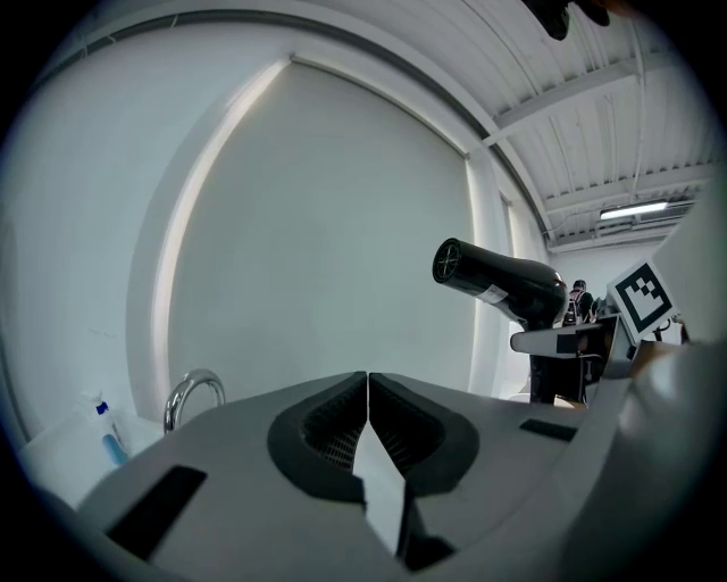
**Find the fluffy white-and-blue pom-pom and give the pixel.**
no fluffy white-and-blue pom-pom in view

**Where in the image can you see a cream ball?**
not in this picture

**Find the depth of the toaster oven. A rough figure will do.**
can't see any toaster oven

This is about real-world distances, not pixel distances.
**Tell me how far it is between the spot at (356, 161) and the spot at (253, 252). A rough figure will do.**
551 millimetres

